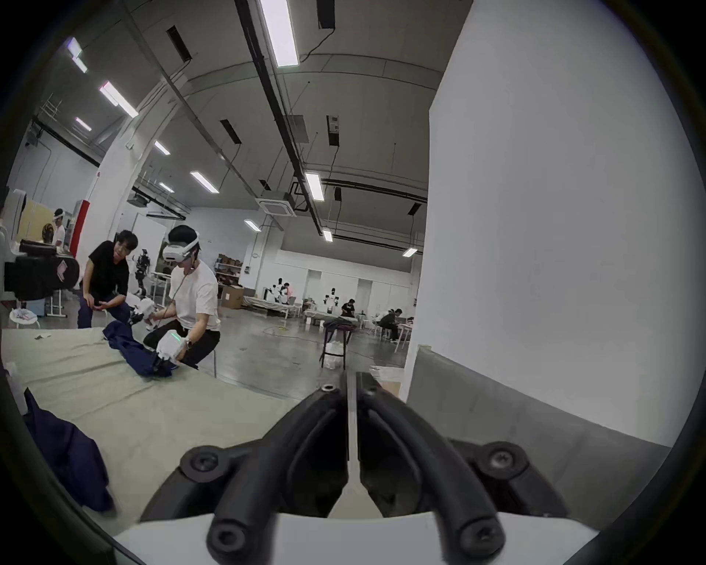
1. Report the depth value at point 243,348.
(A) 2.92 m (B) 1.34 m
A
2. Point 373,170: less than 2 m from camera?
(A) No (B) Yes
A
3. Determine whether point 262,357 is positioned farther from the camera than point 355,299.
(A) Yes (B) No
B
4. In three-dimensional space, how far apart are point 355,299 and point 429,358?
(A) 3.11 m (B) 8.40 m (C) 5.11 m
B
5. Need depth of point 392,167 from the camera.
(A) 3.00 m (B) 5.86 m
B
